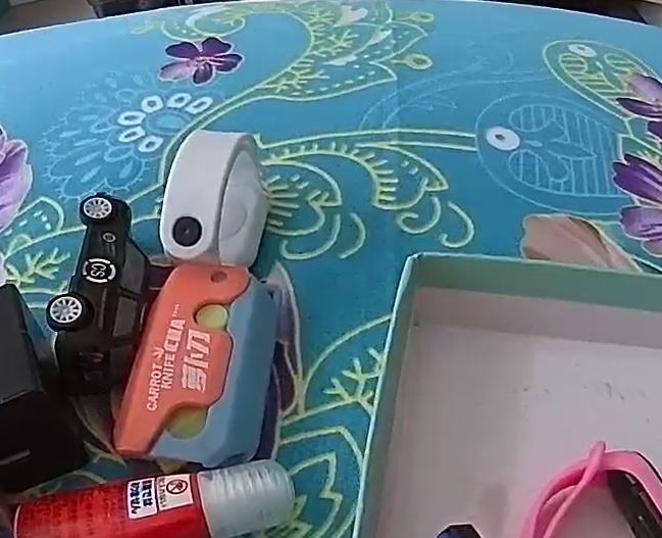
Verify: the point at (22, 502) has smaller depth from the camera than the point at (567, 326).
Yes.
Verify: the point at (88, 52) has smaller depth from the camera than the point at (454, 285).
No.
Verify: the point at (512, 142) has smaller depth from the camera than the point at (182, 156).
No.
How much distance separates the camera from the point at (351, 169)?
Roughly 255 millimetres.
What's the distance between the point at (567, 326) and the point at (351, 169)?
Roughly 109 millimetres.
